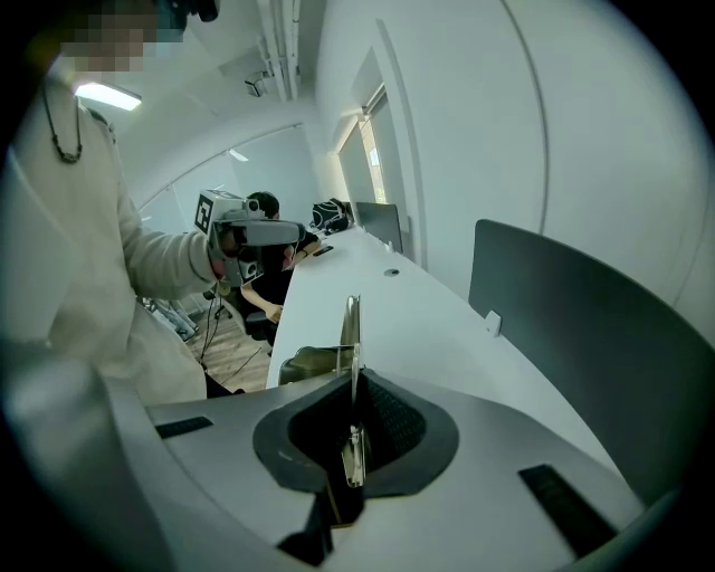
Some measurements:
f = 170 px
### Is it the spot at (264,164) or the spot at (440,228) that's farther from the camera? Answer in a sentence.
The spot at (264,164) is the more distant one.

### Is it the spot at (451,297) or the spot at (512,301) that's farther from the camera? Answer in a sentence.
The spot at (451,297) is the more distant one.

### Is it the spot at (244,382) or the spot at (350,210) that's farther from the camera? Answer in a sentence.
The spot at (350,210) is the more distant one.

### Camera distance of the spot at (396,250)? I need it in cm. Answer in a sentence.
I'd say 85.9 cm.

### Let me check the distance from the spot at (264,164) to the spot at (244,382). I need it in cm. Answer in a sentence.
That's roughly 291.3 cm.

### how far between the spot at (440,228) and the spot at (396,250)
I need it in cm. Tell me briefly.
About 29.4 cm.

### what is distance between the spot at (451,297) and the spot at (350,210)
I need it in cm. Answer in a sentence.
I get 158.7 cm.

